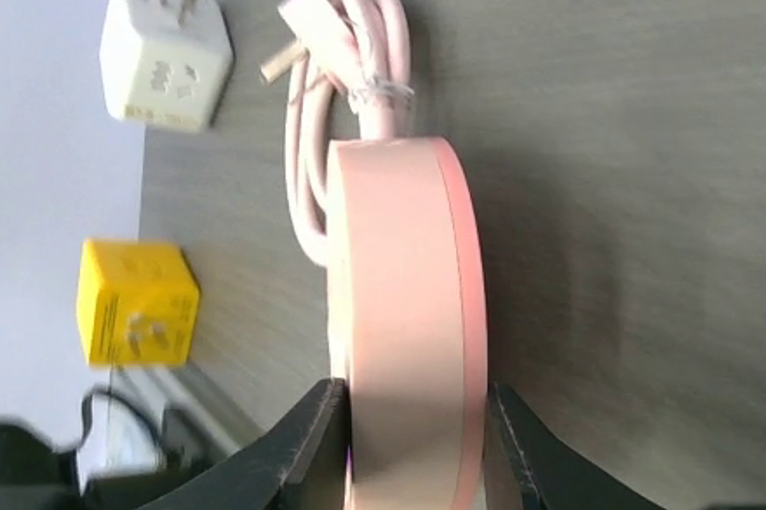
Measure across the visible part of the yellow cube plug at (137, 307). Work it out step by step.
Actual size ≈ 8.1 cm
Endpoints: (137, 241), (137, 366)
Size in pixels = 366 − 241 = 125 px
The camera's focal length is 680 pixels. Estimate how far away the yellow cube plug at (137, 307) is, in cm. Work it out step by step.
Distance from the camera = focal length × actual size ÷ size in pixels = 680 × 8.1 ÷ 125 = 44.1 cm
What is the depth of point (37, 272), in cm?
56.3
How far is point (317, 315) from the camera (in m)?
0.289
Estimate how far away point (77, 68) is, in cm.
54.1
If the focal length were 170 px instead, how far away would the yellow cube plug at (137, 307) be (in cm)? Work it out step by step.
Distance from the camera = focal length × actual size ÷ size in pixels = 170 × 8.1 ÷ 125 = 11.0 cm
